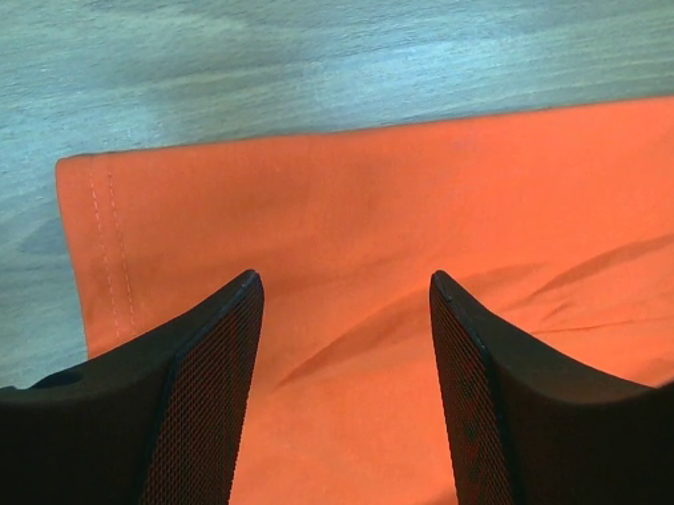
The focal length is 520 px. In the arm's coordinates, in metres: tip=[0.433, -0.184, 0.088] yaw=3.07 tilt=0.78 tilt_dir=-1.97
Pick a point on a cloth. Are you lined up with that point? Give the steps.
Cloth: at (468, 225)
Spot straight below the gripper: (299, 239)
Offset right in the image ≈ 0.076 m
Offset up in the image ≈ 0.001 m
Image right, in the arm's axes = (cos(yaw), sin(yaw)) = (cos(3.07), sin(3.07)) = (-0.997, 0.072)
Image up, in the arm's axes = (-sin(yaw), cos(yaw)) = (-0.072, -0.997)
Move = offset right × image right + offset up × image up = 0.076 × (-0.997, 0.072) + 0.001 × (-0.072, -0.997) = (-0.076, 0.004) m
New position = tip + move = (0.433, -0.184) + (-0.076, 0.004) = (0.357, -0.180) m
Length of the move = √((-0.076)² + 0.004²) = 0.076 m
Lined up (within 0.02 m)? 0.076 ≥ 0.02, so no
